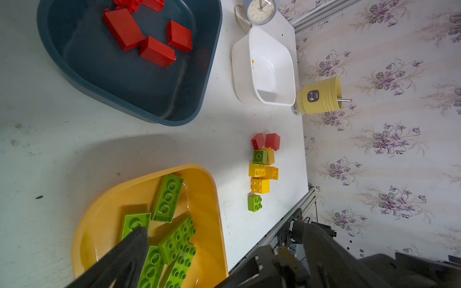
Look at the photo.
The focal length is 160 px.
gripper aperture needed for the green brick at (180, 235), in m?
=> 0.032 metres.
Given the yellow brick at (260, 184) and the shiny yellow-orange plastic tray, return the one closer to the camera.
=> The shiny yellow-orange plastic tray.
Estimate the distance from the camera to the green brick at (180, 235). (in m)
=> 0.248 metres.
